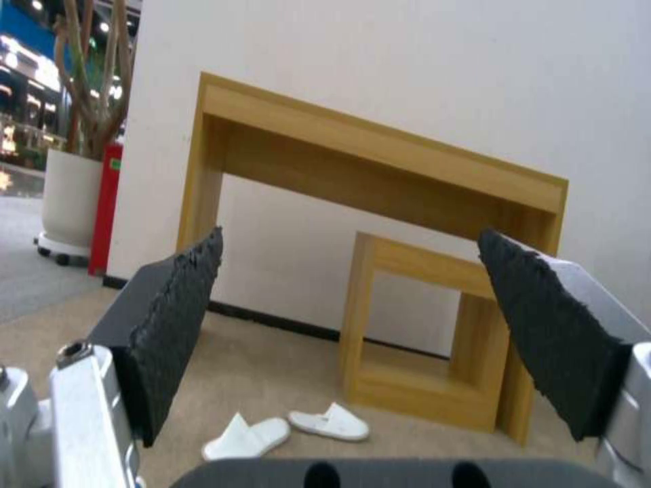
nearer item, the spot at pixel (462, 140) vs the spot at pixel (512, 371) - the spot at pixel (512, 371)
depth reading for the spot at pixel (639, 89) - 1.88 m
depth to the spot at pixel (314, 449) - 0.89 m
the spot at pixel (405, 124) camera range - 1.77 m
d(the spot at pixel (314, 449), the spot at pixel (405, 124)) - 1.34 m
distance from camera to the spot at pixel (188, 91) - 1.68 m
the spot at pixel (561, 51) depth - 1.83 m
